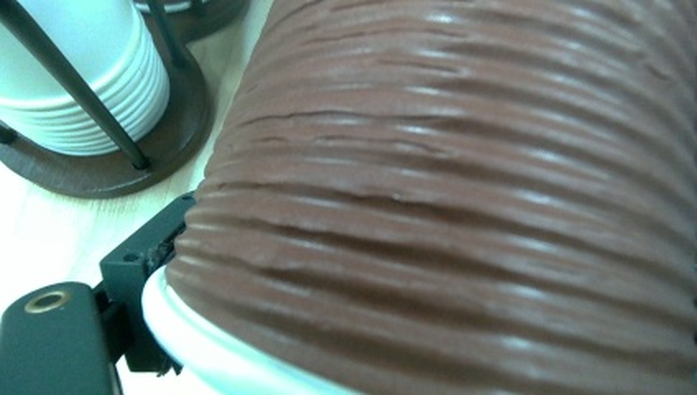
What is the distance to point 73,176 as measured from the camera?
0.174 metres

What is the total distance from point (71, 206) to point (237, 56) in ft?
0.412

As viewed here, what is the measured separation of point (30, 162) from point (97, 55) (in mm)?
79

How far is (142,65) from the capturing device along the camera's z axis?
0.527 ft

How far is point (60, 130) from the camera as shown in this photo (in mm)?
154

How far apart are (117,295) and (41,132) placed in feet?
0.458

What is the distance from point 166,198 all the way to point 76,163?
4.4 centimetres

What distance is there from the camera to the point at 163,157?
184 mm

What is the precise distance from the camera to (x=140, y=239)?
0.217 ft

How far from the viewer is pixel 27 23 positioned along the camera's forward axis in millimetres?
93

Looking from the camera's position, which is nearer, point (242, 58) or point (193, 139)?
point (193, 139)

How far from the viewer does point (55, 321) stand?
0.051 m

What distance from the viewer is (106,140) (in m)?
0.169

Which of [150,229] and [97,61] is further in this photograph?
[97,61]

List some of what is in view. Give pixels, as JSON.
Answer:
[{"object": "ribbed wall", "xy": [461, 198]}]

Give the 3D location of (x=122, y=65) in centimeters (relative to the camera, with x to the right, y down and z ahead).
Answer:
(-9.4, -5.5, 14.8)

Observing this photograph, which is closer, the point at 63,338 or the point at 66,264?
the point at 63,338

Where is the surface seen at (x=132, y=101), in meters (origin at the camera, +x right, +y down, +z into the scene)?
(-0.099, -0.044, 0.163)
